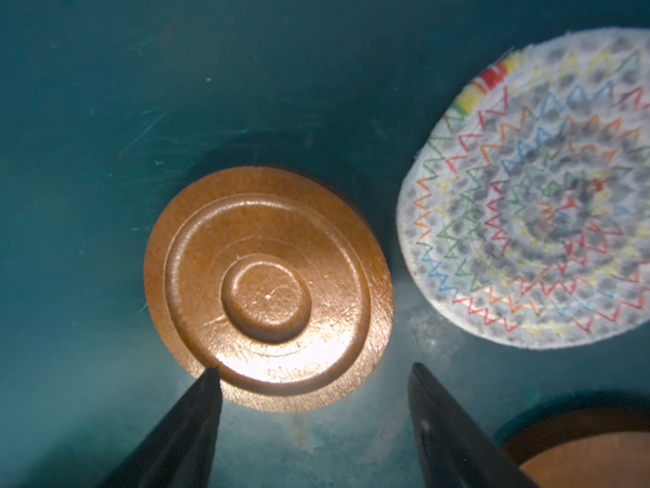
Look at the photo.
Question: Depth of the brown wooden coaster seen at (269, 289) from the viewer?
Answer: 12.3 cm

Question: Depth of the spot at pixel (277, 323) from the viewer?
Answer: 12.8 cm

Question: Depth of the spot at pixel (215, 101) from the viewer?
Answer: 10.4 cm

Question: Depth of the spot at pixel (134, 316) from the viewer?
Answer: 14.1 cm

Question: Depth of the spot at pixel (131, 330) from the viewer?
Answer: 14.4 cm

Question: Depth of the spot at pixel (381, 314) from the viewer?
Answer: 11.6 cm

